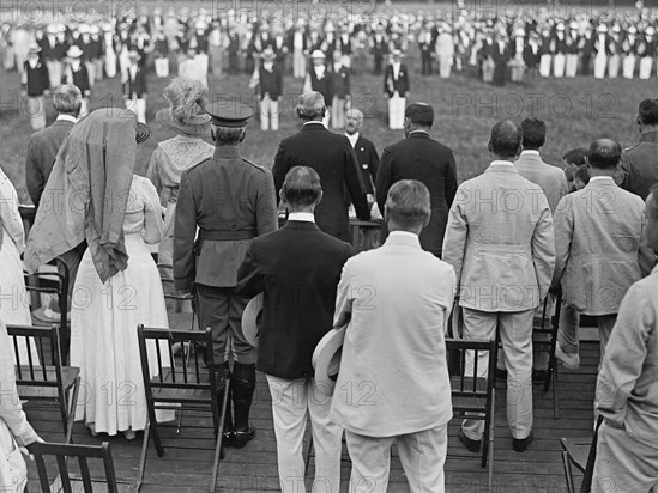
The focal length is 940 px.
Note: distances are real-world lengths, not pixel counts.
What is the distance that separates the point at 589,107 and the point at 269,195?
56.4 feet

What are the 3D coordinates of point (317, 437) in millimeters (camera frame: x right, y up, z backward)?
(-60, -953, -4691)

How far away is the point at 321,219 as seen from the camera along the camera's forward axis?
22.1ft

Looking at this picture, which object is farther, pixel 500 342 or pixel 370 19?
pixel 370 19

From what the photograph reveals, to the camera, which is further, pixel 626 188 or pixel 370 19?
pixel 370 19

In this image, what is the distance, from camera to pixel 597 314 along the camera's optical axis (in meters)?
5.36

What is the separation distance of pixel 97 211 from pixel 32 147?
6.08 ft

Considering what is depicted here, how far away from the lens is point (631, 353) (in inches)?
146

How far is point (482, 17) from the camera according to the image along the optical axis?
30252 mm

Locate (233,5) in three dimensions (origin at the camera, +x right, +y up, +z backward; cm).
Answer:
(-362, 912, -3557)

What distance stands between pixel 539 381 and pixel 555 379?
479 mm

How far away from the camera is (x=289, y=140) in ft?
21.6

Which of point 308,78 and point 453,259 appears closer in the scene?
point 453,259

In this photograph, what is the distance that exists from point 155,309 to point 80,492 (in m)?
1.55

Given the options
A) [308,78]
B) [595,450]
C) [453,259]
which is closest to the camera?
[595,450]

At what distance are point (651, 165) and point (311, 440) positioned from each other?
290cm

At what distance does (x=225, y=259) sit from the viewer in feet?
17.7

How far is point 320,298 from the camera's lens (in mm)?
4476

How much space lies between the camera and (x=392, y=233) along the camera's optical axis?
397cm

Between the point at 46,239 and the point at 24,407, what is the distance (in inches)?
45.2

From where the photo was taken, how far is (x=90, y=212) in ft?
18.1

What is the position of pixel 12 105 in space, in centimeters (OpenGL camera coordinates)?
(-684, 305, -2037)

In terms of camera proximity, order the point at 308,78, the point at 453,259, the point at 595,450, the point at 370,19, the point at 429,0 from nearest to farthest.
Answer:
the point at 595,450, the point at 453,259, the point at 308,78, the point at 370,19, the point at 429,0
